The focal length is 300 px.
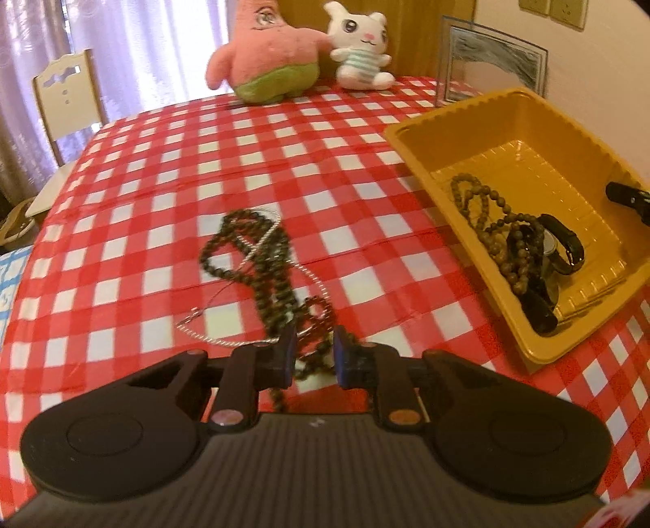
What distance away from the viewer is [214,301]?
0.709 ft

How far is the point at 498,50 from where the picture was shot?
0.348 meters

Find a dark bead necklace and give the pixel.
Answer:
(272, 276)

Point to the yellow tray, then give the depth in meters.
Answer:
[459,118], 0.283 meters

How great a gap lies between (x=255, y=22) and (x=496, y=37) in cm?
39.6

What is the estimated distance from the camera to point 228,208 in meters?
0.287

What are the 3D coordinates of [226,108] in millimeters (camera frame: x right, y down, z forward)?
(-153, -251, 455)

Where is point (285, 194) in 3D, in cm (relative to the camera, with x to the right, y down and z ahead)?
(-3.2, -6.2, 30.0)

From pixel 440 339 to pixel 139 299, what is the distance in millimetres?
233

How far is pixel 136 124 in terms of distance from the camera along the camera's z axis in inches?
17.25

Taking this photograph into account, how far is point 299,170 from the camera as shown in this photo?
32.6cm

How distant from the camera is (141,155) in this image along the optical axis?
36.3 cm

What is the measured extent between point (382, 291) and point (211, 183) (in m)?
0.215

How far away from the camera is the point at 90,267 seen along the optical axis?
234 mm

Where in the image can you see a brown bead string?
(488,232)

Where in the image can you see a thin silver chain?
[317,276]

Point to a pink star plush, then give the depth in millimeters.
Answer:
(268, 61), 385 millimeters

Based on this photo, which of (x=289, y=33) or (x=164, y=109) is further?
(x=164, y=109)

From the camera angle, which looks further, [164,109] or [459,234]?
[164,109]

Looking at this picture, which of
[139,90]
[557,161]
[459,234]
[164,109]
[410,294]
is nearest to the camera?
[459,234]

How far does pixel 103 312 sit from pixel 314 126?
0.347 meters

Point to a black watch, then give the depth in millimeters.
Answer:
[565, 244], 177 millimeters

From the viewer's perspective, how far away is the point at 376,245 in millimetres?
253
